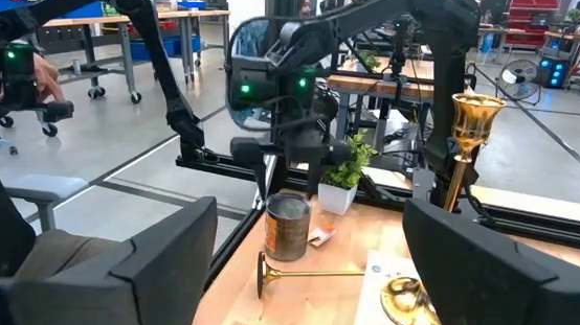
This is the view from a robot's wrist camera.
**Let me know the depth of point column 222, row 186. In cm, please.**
230.5 centimeters.

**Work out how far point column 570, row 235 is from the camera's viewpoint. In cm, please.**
65.6 centimeters.

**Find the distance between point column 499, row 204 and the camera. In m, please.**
0.748 meters.

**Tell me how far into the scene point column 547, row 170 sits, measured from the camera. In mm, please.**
2814 millimeters.

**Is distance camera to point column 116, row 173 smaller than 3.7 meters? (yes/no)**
Yes.

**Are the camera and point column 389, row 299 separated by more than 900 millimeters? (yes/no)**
No.

